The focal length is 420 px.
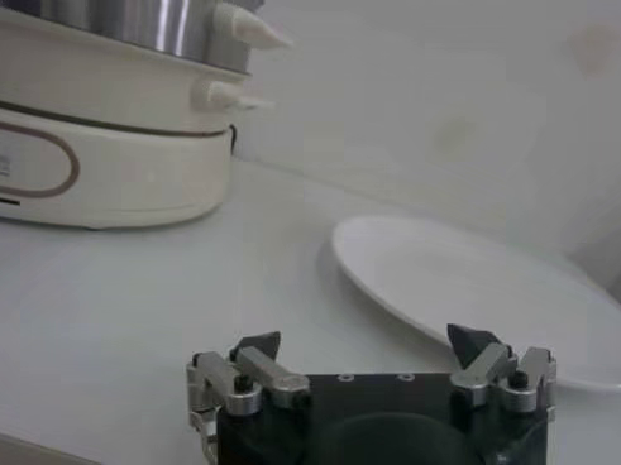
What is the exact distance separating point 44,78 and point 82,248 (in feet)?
0.402

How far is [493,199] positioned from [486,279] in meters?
0.281

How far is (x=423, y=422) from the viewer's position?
13.1 cm

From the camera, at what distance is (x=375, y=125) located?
0.691 meters

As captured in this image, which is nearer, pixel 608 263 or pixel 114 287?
pixel 114 287

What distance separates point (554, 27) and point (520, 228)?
317 mm

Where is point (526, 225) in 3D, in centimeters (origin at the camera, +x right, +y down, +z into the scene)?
(37.3, -1.2, 68.8)

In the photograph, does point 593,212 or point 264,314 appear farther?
point 593,212

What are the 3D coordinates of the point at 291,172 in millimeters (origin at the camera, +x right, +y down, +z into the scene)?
(-32, -104, 735)

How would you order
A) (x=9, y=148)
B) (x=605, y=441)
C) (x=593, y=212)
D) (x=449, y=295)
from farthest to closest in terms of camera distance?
(x=593, y=212) > (x=449, y=295) > (x=9, y=148) > (x=605, y=441)

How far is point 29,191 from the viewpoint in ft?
1.076

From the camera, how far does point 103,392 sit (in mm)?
212

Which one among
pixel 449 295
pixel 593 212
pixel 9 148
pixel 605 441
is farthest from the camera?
pixel 593 212

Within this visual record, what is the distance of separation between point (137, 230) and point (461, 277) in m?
0.330

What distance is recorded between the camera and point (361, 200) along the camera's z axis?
26.65 inches

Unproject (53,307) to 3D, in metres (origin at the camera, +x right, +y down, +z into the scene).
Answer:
(-0.154, 0.046, 0.264)

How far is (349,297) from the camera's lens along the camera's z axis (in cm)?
36.0

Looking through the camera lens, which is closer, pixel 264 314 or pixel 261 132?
pixel 264 314

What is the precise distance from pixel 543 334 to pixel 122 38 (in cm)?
41.9

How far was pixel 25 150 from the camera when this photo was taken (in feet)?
1.040

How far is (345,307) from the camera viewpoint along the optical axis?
34.2 cm

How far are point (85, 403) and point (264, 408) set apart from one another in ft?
0.358

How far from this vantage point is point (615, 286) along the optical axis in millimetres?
689
